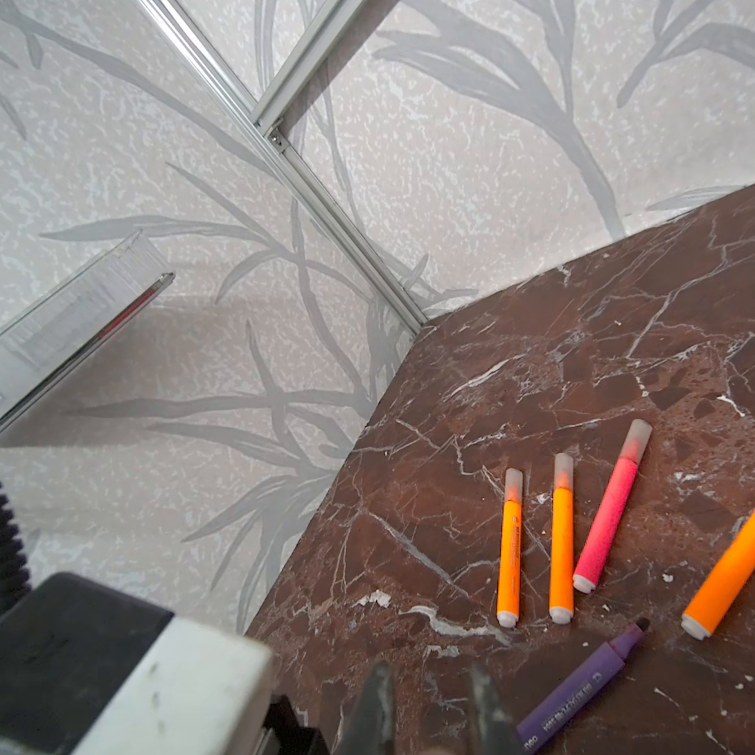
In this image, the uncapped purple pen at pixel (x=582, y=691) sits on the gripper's right.
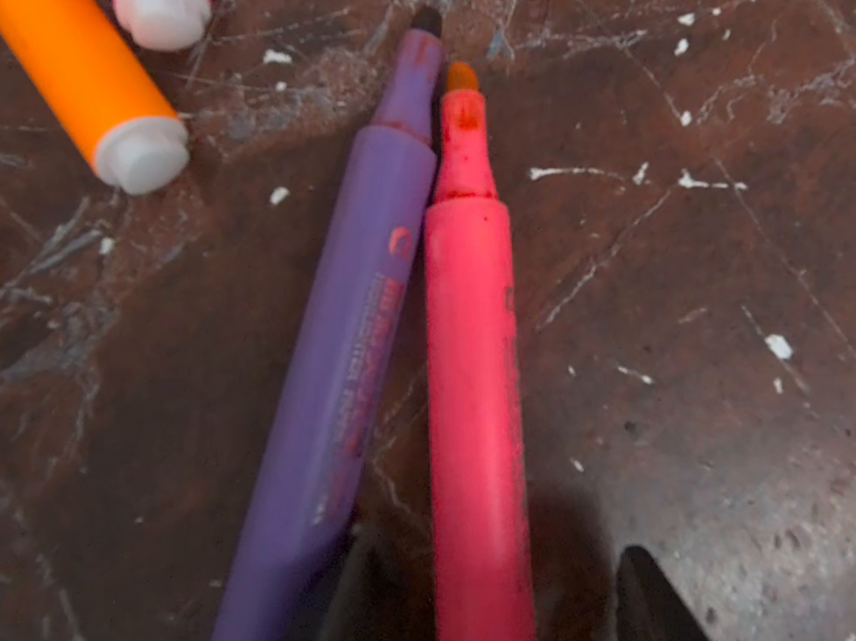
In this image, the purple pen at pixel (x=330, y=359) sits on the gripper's left.
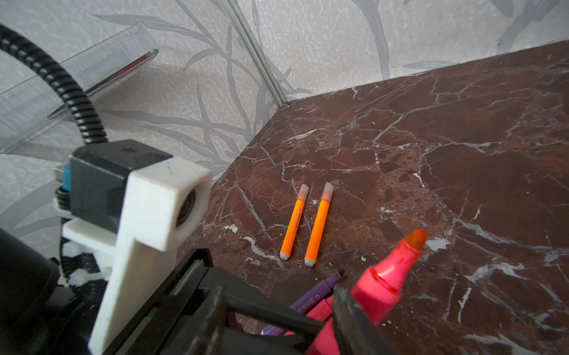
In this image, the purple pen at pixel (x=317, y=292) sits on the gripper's right.
